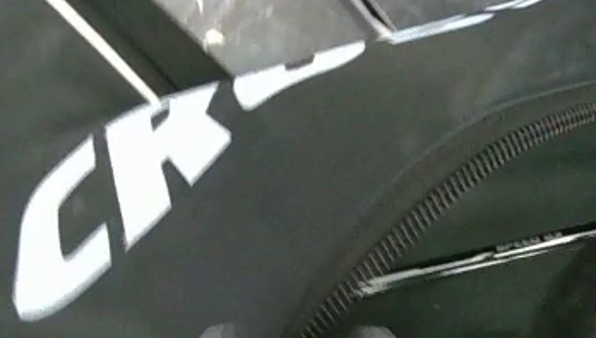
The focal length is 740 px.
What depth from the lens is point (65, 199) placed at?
0.307 metres

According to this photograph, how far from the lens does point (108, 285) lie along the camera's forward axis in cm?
28.9

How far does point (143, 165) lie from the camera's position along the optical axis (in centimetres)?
29.8

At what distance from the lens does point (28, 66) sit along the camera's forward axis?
12.69 inches

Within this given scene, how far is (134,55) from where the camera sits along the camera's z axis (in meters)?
0.324

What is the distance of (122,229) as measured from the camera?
0.293 m

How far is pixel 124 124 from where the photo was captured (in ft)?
1.023

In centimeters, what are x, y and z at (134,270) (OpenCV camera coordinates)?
(-6.3, 4.0, 28.6)

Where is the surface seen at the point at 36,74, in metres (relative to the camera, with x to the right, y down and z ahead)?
(-0.111, -0.039, 0.322)

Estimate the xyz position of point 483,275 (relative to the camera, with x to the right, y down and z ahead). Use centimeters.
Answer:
(5.3, 3.1, 20.9)

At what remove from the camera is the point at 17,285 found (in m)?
0.303

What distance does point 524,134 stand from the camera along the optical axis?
0.198 metres
